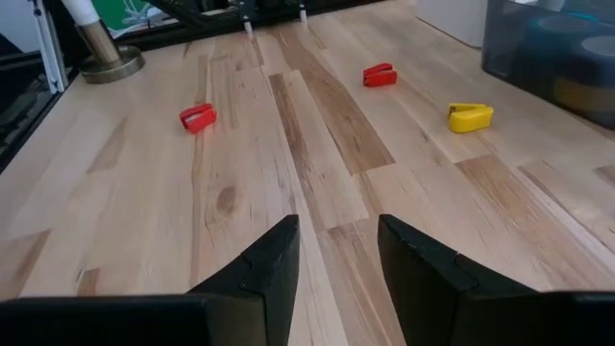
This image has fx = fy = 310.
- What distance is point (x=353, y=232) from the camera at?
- 0.231 m
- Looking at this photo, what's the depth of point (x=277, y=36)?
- 0.552 m
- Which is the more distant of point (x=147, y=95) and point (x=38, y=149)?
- point (x=147, y=95)
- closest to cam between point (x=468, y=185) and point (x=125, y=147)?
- point (x=468, y=185)
